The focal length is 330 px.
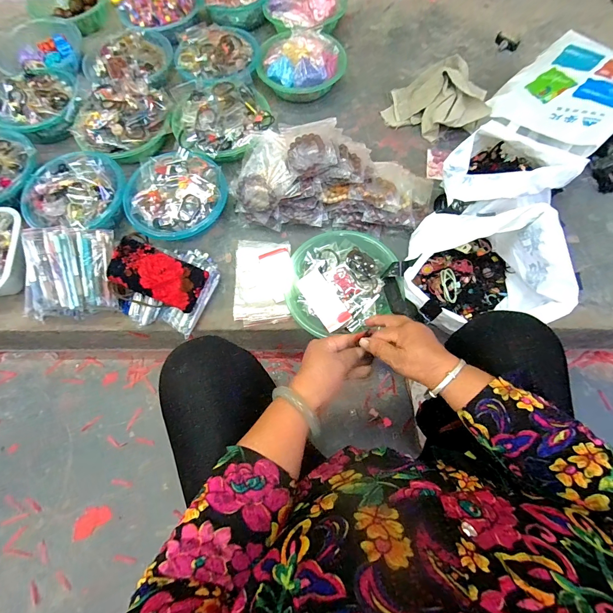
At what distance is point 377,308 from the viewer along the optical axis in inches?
26.89

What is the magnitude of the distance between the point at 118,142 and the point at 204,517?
0.82m

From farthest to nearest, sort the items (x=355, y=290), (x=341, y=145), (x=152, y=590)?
(x=341, y=145) → (x=355, y=290) → (x=152, y=590)

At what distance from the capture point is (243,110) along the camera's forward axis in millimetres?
801

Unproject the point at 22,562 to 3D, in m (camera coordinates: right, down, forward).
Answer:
(-0.626, 0.565, 0.721)

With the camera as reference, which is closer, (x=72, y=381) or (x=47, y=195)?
(x=47, y=195)

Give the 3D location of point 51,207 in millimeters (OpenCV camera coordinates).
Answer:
(-543, -212, 697)

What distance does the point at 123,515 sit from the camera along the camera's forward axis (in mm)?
754

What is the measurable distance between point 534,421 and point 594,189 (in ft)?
2.50

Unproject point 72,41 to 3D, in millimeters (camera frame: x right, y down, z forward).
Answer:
(-687, -780, 960)

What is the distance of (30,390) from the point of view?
850 mm

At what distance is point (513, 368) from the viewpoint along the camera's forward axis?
0.44 meters

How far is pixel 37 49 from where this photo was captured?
0.94 m

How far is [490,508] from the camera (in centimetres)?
24.5

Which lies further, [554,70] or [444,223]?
[554,70]

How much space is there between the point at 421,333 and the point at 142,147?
0.78 meters

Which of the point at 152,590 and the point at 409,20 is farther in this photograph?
the point at 409,20

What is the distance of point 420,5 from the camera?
1.09 metres

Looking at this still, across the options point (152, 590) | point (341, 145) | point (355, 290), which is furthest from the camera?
point (341, 145)

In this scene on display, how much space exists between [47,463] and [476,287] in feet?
3.52

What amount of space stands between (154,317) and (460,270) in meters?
0.64

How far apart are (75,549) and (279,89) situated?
1225mm

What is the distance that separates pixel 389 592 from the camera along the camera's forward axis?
194mm
